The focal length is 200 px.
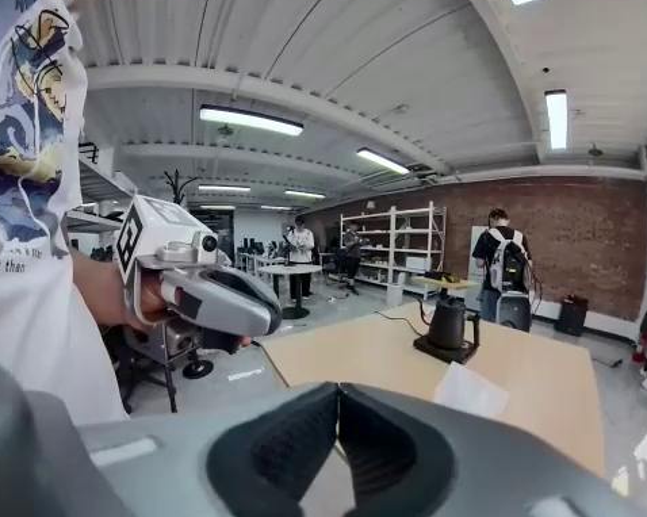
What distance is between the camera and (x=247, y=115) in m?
1.951

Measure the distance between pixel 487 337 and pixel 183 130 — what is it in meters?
4.102

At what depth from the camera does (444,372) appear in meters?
0.496

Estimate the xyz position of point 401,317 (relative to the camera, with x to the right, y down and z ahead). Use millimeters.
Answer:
(405, 303, 984)

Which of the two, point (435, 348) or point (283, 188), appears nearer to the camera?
point (435, 348)

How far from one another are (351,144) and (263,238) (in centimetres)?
351.2

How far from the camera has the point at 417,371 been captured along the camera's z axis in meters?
0.519

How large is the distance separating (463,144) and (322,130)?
2.314 meters

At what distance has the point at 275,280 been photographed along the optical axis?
306.4 cm

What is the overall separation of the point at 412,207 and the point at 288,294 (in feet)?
11.470

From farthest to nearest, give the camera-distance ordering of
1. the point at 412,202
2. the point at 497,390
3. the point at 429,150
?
the point at 412,202
the point at 429,150
the point at 497,390

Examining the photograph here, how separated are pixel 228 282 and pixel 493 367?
771 mm

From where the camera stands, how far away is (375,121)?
260.3 cm

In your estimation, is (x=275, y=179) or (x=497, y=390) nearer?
(x=497, y=390)

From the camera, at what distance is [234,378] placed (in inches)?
59.68

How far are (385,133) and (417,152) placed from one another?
33.04 inches

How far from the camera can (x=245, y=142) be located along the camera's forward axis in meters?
3.250

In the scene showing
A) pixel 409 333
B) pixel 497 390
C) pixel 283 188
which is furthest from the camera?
pixel 283 188

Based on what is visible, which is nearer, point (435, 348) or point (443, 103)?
point (435, 348)

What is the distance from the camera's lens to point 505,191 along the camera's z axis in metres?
2.866

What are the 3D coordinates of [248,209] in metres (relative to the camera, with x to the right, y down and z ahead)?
(-2.120, -1.414, 5.631)

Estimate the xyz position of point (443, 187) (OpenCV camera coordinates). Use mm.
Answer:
(2568, -1605, 3958)

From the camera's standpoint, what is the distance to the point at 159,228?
0.160m
